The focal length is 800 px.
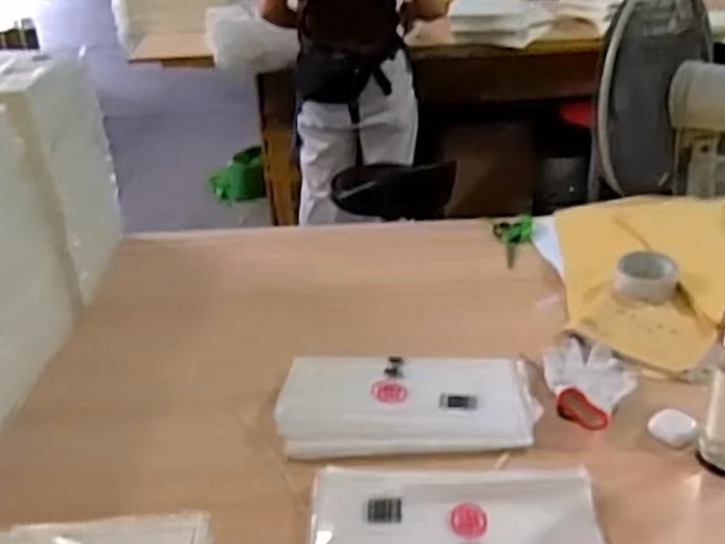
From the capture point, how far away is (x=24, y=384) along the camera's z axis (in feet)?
3.511

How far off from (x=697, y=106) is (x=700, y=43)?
0.168m

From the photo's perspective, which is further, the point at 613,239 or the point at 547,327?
the point at 613,239

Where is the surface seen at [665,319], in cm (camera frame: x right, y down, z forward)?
(43.5, 6.8, 113.6)

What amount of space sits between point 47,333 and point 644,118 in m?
1.213

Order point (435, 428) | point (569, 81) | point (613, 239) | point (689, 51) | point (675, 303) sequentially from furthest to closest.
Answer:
point (569, 81), point (689, 51), point (613, 239), point (675, 303), point (435, 428)

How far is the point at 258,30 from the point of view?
2723 mm

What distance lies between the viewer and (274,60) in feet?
9.028

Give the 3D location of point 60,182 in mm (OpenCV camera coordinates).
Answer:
(-449, -133, 1202)

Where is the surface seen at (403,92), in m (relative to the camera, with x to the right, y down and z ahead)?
(0.128, -0.555, 2.480)

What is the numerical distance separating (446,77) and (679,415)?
2.114 metres

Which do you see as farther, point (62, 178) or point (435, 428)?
point (62, 178)

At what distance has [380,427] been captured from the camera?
95.8 cm

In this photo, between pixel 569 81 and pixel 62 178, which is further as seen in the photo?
pixel 569 81

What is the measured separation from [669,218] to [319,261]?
1.996 feet

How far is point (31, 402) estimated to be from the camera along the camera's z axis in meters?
1.049

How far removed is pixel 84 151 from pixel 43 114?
0.134 meters

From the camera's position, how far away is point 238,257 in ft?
4.367

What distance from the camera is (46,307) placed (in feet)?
3.719

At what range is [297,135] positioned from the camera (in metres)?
2.661

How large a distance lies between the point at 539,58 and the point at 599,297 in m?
1.767

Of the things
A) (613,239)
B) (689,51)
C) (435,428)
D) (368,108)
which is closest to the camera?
(435,428)

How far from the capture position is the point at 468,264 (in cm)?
133.4
